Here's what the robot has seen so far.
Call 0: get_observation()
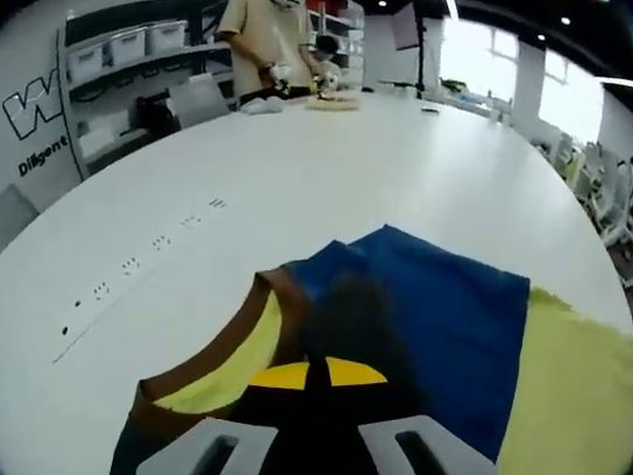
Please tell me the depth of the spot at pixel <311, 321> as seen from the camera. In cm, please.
about 14.9 cm
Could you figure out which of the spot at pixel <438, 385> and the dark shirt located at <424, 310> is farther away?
the dark shirt located at <424, 310>
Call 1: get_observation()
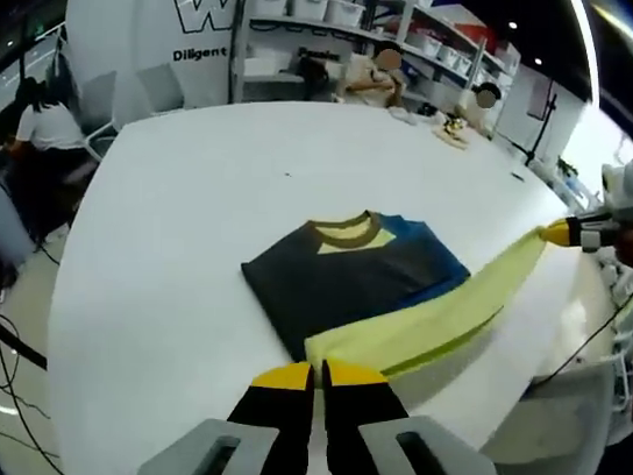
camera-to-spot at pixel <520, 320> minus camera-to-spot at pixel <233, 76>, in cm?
about -164.1 cm
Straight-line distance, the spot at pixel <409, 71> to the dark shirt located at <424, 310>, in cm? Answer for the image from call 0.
about 498.3 cm
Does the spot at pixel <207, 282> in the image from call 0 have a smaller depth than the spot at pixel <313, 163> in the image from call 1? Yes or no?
yes
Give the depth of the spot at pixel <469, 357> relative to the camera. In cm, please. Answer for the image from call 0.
about 12.0 cm
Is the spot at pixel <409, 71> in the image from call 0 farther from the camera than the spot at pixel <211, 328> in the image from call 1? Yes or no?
yes
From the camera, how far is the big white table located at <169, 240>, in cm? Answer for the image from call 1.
about 33.6 cm
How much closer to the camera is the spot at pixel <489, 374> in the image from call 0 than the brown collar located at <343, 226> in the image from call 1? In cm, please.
30.3 cm
